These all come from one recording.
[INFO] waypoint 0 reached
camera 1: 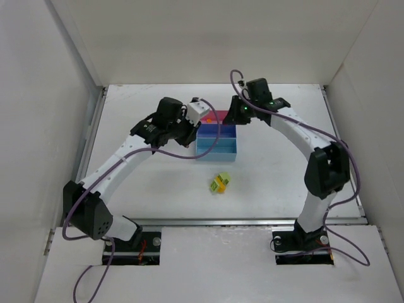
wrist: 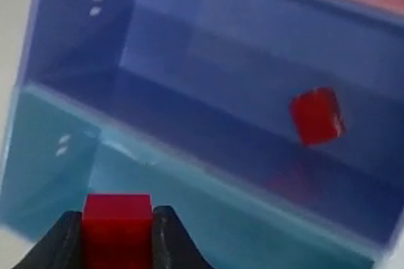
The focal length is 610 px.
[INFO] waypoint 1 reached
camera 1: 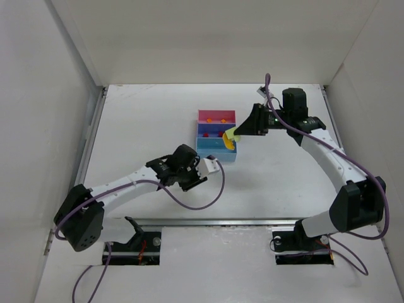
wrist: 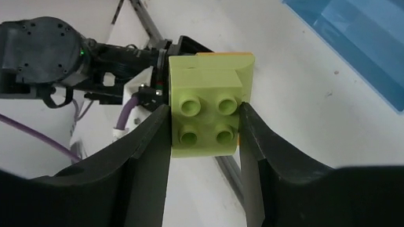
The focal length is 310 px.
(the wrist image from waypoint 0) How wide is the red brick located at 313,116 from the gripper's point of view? 2.1 cm.
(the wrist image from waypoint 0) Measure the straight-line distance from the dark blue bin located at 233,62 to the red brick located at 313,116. 5.0 cm.
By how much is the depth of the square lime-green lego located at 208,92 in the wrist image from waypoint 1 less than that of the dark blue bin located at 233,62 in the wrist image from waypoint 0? 15.3 cm.
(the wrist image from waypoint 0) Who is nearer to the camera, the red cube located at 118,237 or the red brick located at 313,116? The red cube.
